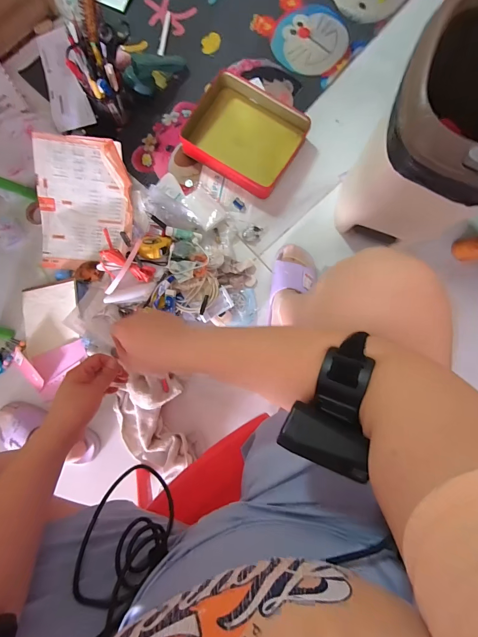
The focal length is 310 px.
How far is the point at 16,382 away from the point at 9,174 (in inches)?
18.87

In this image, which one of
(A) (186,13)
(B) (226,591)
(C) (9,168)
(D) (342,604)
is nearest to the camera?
(D) (342,604)

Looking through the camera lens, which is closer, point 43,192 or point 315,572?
point 315,572

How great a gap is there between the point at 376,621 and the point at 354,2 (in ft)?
3.802

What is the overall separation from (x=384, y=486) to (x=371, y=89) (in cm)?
88.9

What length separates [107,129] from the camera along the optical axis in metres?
0.749

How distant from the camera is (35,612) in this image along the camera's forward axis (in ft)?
0.956

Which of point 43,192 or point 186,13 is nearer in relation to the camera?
point 43,192

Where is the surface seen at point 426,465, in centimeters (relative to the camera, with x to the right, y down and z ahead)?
(10.0, 7.8, 17.3)

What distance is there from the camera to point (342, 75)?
771 millimetres

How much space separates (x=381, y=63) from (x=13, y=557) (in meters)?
1.099

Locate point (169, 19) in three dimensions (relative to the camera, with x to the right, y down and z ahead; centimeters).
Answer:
(-17.5, -75.5, 76.9)

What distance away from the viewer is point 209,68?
30.40 inches

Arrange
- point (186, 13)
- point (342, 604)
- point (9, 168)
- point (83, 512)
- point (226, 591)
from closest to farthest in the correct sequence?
1. point (342, 604)
2. point (226, 591)
3. point (83, 512)
4. point (9, 168)
5. point (186, 13)

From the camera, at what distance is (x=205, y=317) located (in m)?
0.674

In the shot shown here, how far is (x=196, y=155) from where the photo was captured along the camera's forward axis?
0.720m

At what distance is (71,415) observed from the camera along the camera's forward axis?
0.343 m

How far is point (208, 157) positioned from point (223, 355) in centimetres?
59.3

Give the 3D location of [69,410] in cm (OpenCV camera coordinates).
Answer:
(-18.7, 10.1, 34.3)

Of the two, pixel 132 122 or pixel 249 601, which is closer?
pixel 249 601

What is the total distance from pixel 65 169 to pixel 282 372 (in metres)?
0.707

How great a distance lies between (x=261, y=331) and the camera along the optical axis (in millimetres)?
276

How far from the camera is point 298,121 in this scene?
719 millimetres
